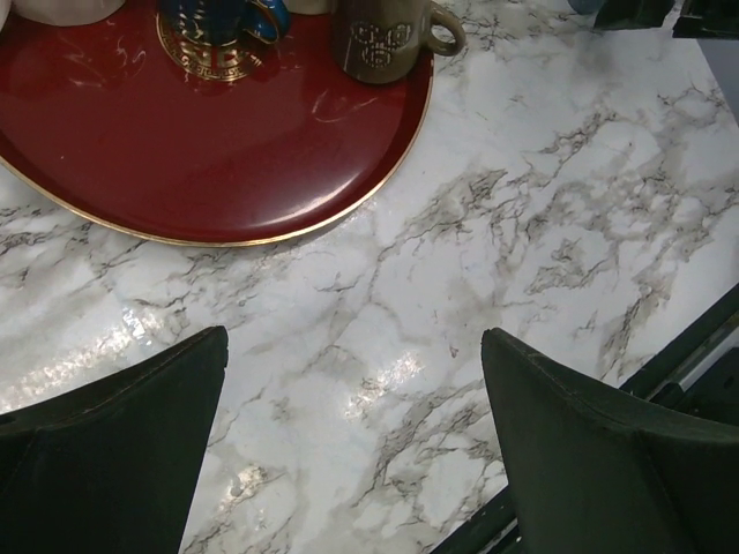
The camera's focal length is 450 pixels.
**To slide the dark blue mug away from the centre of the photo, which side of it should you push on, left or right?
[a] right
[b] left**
a

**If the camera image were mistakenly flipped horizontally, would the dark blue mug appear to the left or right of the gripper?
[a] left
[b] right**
b

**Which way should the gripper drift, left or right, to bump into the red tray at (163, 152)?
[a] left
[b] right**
a

